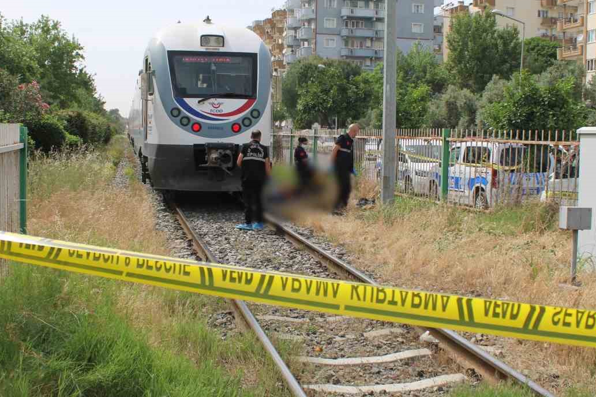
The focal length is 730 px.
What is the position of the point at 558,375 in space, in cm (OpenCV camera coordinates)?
(184, 126, 522)

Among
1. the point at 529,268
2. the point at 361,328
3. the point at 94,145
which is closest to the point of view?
the point at 361,328

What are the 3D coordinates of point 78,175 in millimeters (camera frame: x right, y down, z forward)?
(-4440, -463, 14676)

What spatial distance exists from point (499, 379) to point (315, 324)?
2.05 metres

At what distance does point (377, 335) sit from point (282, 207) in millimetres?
8852

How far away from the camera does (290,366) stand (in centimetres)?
520

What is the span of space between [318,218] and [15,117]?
12.1 metres

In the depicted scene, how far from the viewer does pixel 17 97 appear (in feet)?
73.6

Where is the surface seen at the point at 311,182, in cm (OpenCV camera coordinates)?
(30, -38, 1650)

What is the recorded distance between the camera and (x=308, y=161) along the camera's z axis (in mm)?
17111

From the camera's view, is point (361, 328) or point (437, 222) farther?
point (437, 222)

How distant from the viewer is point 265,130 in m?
14.4

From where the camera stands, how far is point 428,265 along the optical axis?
860cm

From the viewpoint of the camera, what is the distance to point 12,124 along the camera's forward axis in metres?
7.66

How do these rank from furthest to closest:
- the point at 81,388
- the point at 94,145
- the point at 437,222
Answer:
the point at 94,145 > the point at 437,222 > the point at 81,388

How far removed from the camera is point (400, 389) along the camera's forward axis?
197 inches

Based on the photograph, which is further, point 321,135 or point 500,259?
point 321,135

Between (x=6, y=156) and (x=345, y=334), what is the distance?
3.69 meters

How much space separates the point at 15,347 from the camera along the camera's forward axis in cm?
433

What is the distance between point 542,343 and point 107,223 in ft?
21.2

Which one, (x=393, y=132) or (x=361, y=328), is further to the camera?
(x=393, y=132)

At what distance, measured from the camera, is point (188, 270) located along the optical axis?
318 centimetres

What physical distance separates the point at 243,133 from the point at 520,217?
17.6 feet
